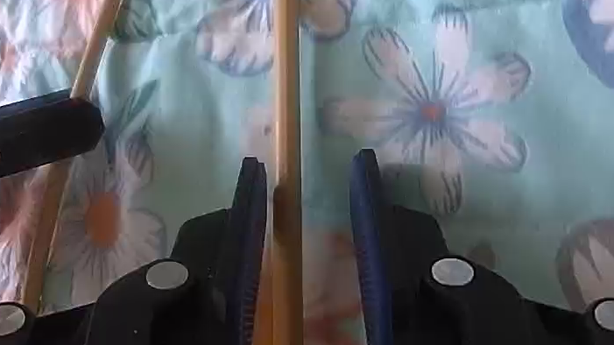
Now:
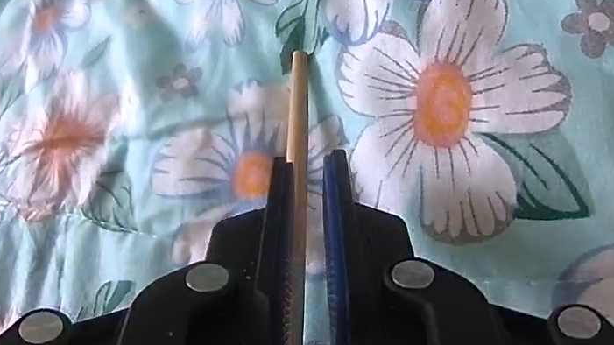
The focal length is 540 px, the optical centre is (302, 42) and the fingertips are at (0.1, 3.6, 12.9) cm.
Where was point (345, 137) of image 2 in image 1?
out of view
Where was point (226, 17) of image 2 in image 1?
out of view
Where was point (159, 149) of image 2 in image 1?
out of view
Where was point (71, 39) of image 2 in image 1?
out of view
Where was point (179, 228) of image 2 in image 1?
[202, 20]
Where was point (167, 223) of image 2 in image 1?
[190, 18]
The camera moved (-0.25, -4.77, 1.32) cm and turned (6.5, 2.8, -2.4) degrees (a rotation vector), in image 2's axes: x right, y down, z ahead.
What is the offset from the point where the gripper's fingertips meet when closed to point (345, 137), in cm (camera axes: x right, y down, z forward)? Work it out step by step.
Match in image 1: out of view, so can't triangulate
Estimated depth ~ 14.7 cm
Right of the camera = (x - centre x) * depth / focal length = (345 - 302) * 14.7 / 540 = 1.2 cm
Down from the camera = (y - centre y) * depth / focal length = (137 - 42) * 14.7 / 540 = 2.6 cm
Offset = (right, down, depth) - fingertips = (1.2, 2.6, 14.7) - (0.1, 3.6, 12.9) = (1.1, -1.0, 1.8) cm
Is that point where the fingertips would close? no
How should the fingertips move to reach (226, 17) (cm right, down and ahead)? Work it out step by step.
Match in image 1: out of view, so can't triangulate
Estimated depth ~ 18.9 cm
Right of the camera = (x - centre x) * depth / focal length = (226 - 302) * 18.9 / 540 = -2.7 cm
Down from the camera = (y - centre y) * depth / focal length = (17 - 42) * 18.9 / 540 = -0.9 cm
Offset = (right, down, depth) - fingertips = (-2.7, -0.9, 18.9) - (0.1, 3.6, 12.9) = (-2.8, -4.5, 6.0) cm
Is that point where the fingertips would close? no
